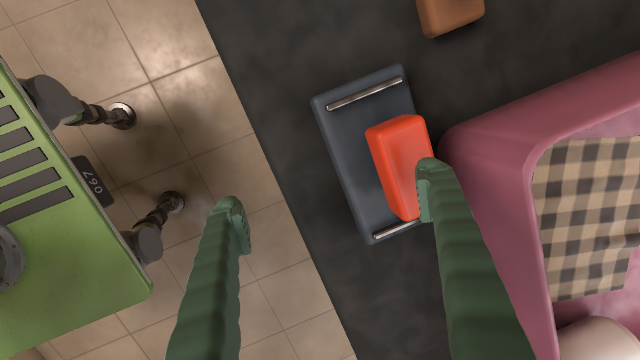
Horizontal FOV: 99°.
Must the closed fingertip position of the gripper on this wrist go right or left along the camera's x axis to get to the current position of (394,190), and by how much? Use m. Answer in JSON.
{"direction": "right", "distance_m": 0.058}

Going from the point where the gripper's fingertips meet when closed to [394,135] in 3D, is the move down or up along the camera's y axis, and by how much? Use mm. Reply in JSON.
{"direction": "up", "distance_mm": 53}

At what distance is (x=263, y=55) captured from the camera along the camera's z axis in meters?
0.29

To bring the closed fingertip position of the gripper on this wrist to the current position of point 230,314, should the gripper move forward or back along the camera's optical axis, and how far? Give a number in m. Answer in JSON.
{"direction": "back", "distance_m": 0.122}

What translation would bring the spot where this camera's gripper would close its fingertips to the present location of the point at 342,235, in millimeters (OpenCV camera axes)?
(20, 54, 115)

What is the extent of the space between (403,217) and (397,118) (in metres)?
0.09

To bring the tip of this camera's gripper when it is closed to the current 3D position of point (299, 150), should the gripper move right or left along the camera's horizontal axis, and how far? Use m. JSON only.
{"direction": "left", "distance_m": 0.031}

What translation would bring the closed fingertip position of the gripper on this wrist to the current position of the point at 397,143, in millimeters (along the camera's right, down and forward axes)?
(57, -47, -1)

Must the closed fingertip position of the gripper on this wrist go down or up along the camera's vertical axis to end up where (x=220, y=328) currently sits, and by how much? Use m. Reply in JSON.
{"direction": "down", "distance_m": 0.034}

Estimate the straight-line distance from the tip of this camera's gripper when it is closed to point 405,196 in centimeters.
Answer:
6.9

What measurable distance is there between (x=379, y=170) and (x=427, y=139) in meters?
0.05

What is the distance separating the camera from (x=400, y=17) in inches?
11.58

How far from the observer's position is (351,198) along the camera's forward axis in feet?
1.00

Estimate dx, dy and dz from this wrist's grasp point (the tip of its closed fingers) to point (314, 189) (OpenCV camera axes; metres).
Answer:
(-0.014, -0.005, 0.096)

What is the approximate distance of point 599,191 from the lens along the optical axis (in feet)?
1.21

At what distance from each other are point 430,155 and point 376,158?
0.152 feet

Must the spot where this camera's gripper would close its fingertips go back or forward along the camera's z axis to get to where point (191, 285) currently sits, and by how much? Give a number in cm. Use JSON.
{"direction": "back", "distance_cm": 11.1}

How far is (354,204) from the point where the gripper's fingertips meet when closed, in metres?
0.08

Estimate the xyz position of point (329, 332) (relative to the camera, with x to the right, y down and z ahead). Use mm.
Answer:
(47, 748, 1356)

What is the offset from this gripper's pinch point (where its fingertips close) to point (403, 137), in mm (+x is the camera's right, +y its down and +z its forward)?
(62, -52, -2)
